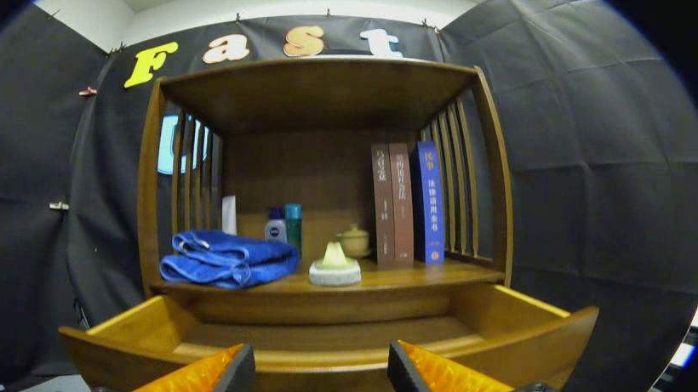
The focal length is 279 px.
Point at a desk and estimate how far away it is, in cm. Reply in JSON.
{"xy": [402, 278], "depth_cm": 39.2}
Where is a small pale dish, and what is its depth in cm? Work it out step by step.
Pixel: (333, 268)
Edges: (312, 263), (357, 263)
Apparent span = 357 - 312 = 45 px
Real span: about 6.5 cm
Distance = focal length * real span / apparent span = 279 * 6.5 / 45 = 40.3 cm
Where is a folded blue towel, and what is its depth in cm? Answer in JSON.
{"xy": [227, 258], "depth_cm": 38.7}
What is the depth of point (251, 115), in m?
0.54
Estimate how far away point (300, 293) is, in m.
0.35
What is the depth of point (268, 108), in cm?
51.3
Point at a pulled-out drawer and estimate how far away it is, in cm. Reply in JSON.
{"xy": [329, 347], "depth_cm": 37.6}
